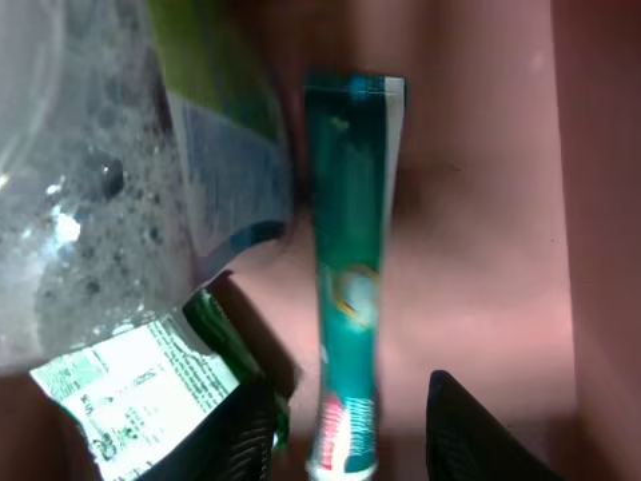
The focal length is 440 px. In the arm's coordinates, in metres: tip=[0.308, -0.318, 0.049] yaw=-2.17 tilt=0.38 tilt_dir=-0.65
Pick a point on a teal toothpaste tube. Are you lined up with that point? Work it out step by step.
Teal toothpaste tube: pixel (355, 102)
Spot straight below the gripper: (333, 334)
Error right in the picture ≈ 0.006 m
Error up in the picture ≈ 0.073 m
Picture right, in the arm's axes = (cos(yaw), sin(yaw)) = (cos(-2.17), sin(-2.17)) = (-0.564, -0.826)
Picture up, in the arm's axes = (-sin(yaw), cos(yaw)) = (0.826, -0.564)
Move = error right × picture right + error up × picture up = 0.006 × (-0.564, -0.826) + 0.073 × (0.826, -0.564) = (0.057, -0.046) m
Goal = tip + move = (0.308, -0.318) + (0.057, -0.046) = (0.365, -0.364) m
Length of the move = √(0.057² + (-0.046)²) = 0.073 m
Lined up (within 0.02 m)? 0.073 ≥ 0.02, so no
